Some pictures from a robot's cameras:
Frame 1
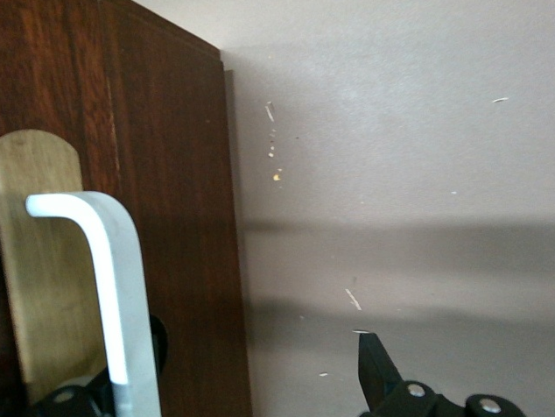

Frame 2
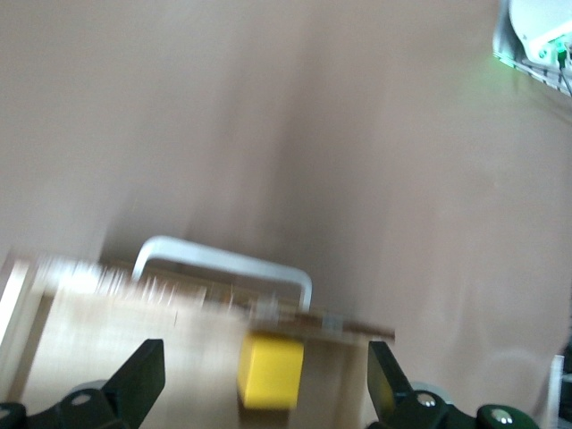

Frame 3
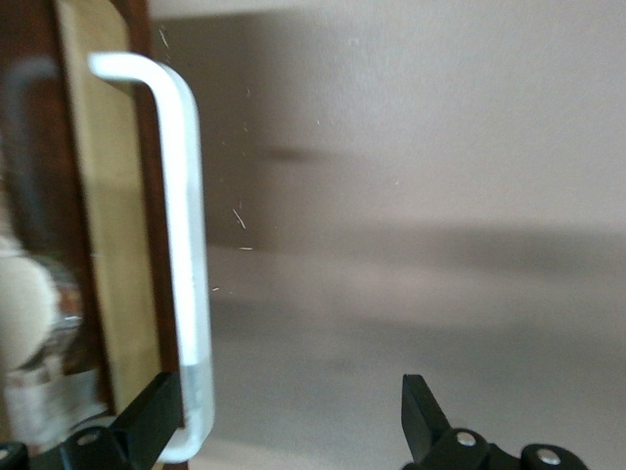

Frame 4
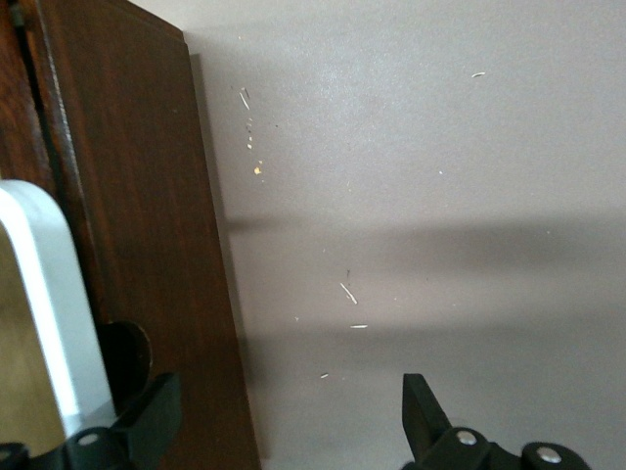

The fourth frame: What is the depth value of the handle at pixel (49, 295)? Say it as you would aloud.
eleven centimetres
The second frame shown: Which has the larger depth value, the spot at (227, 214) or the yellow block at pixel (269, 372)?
the spot at (227, 214)
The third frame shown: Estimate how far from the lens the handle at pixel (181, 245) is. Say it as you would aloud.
fifteen centimetres
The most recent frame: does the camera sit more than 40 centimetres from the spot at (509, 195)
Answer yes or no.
no
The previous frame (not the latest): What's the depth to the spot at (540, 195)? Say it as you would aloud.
twenty-five centimetres
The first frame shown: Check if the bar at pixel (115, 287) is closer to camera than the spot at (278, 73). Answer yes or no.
yes
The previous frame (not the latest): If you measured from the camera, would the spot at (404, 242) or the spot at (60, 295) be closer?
the spot at (60, 295)
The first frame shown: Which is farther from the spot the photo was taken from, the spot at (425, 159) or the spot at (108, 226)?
the spot at (425, 159)
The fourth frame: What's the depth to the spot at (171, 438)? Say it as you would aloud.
fourteen centimetres
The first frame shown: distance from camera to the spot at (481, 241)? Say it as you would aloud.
twenty centimetres
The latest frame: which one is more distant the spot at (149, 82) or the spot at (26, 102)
the spot at (149, 82)
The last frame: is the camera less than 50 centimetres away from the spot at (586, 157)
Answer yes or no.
yes
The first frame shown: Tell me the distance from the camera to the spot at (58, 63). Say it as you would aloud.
thirteen centimetres
